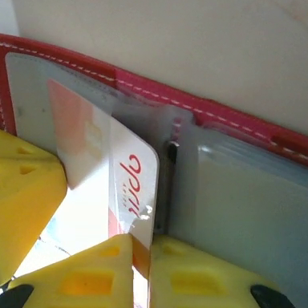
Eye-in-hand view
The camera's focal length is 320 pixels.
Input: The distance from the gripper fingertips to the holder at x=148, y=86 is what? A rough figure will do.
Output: 5 centimetres away.
